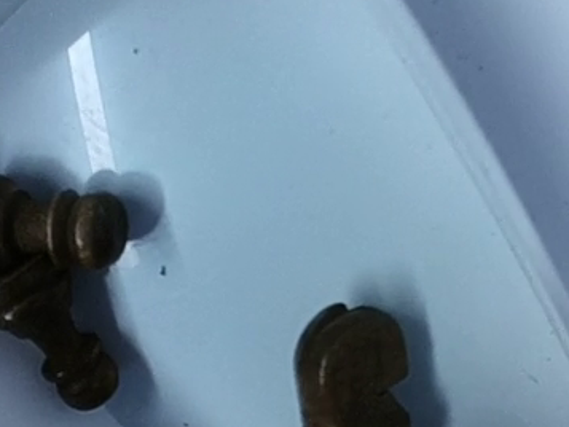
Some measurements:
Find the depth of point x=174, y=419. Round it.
Somewhere near 9 centimetres.
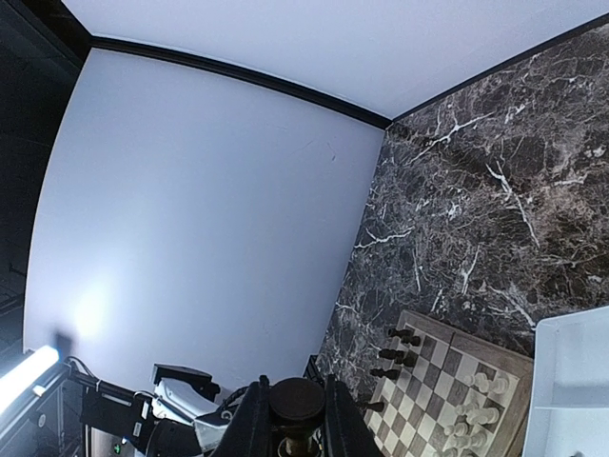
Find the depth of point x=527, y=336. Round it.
Somewhere near 27 centimetres.
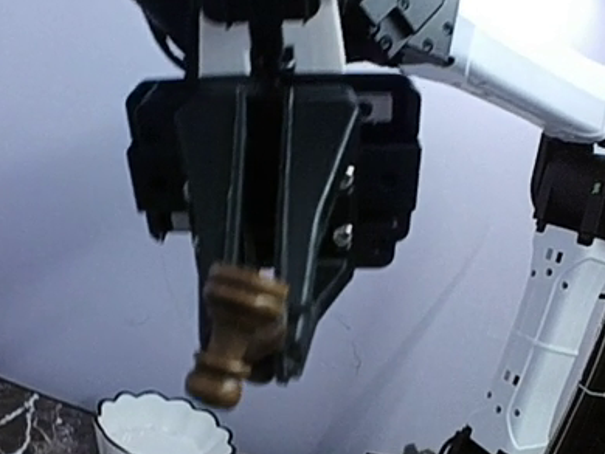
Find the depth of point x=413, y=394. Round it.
Somewhere near 66 centimetres.
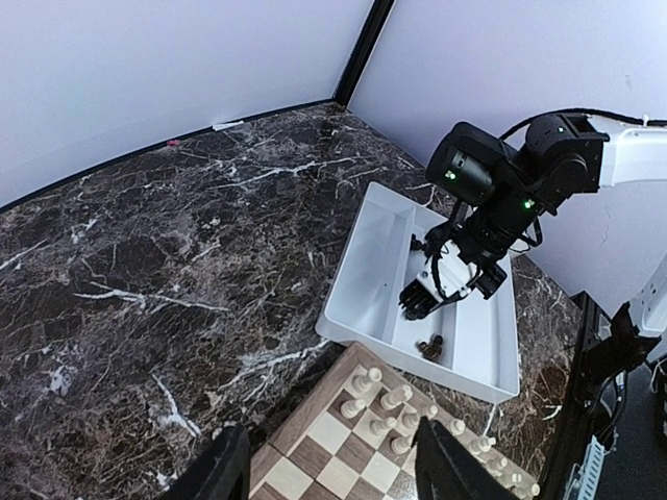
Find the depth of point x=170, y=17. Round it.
Somewhere near 37 centimetres.
